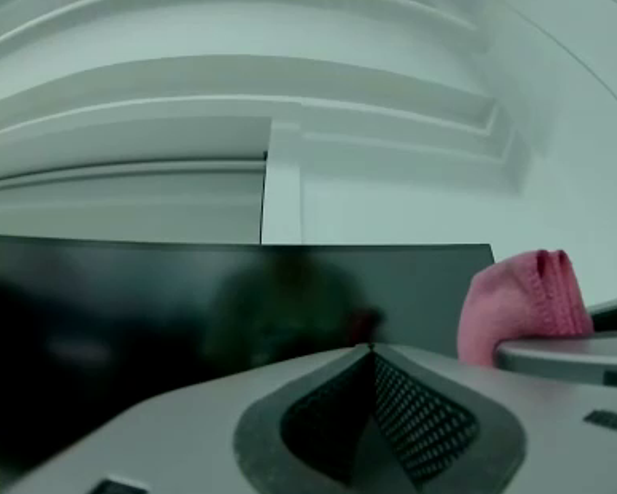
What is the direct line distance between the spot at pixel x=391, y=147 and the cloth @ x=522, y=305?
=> approximately 795 millimetres
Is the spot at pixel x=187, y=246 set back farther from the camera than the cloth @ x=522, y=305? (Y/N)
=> Y
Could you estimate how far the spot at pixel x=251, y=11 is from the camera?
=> approximately 800 millimetres
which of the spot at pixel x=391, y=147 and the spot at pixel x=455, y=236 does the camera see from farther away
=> the spot at pixel x=391, y=147
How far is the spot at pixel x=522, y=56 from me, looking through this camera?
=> approximately 621 millimetres
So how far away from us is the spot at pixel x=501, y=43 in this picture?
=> approximately 706 millimetres
